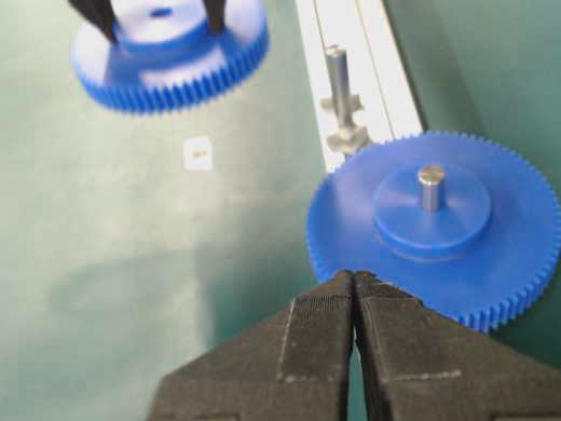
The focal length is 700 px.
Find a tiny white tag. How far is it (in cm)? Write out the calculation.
Pixel: (196, 154)
Edges: (182, 153), (211, 153)
Span in the image = 211 - 182 = 29 px
Physical span ≈ 2.0 cm
Depth = focal length × physical span / span in the image = 700 × 2.0 / 29 = 48.3 cm
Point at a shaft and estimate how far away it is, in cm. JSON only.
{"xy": [337, 81], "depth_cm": 38.5}
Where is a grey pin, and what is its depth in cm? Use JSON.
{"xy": [432, 184], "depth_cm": 30.5}
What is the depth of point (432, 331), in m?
0.113
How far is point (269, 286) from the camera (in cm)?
38.0
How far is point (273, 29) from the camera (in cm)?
53.7
